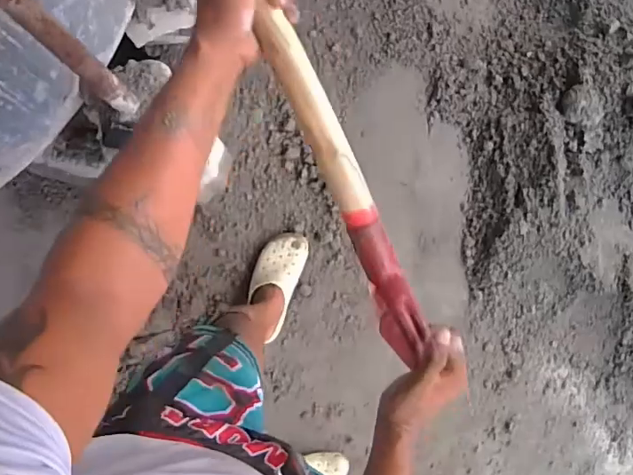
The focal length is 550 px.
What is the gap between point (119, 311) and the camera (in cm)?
37.4

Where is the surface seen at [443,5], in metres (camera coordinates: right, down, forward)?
(0.446, -0.717, 1.641)

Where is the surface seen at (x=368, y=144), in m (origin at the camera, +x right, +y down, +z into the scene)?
(0.157, -0.265, 1.601)

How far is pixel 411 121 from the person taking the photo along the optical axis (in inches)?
62.53

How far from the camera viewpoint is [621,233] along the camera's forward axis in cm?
150.4

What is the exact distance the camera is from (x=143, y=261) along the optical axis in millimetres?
391

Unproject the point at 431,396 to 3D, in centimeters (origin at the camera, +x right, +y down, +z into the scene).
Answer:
(12.0, 15.7, 52.3)

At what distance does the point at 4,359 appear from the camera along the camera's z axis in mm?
231

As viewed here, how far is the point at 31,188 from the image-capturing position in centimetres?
151.7

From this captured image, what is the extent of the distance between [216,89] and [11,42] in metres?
0.506

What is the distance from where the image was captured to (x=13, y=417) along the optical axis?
18.6 cm

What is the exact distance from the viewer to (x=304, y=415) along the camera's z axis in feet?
4.897

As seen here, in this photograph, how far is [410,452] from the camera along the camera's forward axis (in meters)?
0.535
